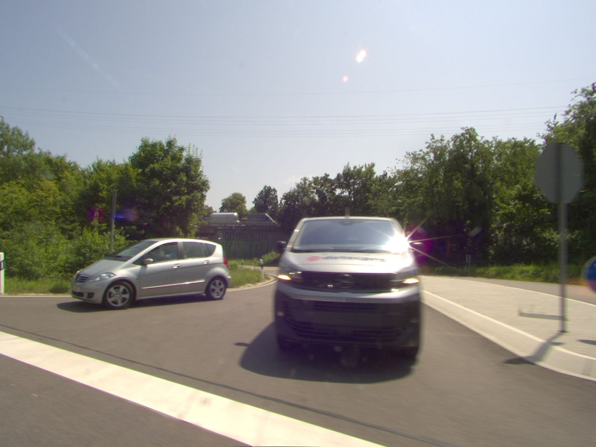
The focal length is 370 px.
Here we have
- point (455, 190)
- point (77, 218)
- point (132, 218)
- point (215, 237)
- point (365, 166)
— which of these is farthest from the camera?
point (215, 237)

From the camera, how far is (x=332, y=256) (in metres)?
4.73

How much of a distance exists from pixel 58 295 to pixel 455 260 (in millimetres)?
31196

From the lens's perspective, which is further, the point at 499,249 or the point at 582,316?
the point at 499,249

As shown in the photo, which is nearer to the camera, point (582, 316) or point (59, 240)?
point (582, 316)

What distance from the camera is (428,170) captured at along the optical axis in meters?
37.6

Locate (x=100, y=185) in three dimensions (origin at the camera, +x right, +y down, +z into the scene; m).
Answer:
(-13.16, -2.45, 23.62)

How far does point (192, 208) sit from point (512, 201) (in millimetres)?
31852

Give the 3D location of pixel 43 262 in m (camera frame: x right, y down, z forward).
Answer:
(-10.36, 1.51, 14.25)

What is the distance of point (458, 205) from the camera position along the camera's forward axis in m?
32.9

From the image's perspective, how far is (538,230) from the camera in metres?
29.5

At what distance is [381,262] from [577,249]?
27.2m

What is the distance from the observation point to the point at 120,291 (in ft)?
25.1

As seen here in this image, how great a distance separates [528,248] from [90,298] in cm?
2935

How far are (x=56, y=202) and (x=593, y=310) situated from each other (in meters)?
25.4

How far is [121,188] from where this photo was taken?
21759 millimetres

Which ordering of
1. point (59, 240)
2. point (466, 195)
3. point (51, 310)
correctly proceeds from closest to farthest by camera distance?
point (51, 310) < point (59, 240) < point (466, 195)

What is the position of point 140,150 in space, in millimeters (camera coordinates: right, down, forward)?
(-10026, -4455, 22703)

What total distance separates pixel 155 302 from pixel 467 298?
807 centimetres

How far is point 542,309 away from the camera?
820cm

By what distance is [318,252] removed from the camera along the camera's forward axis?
497cm

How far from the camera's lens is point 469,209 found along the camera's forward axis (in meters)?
31.3
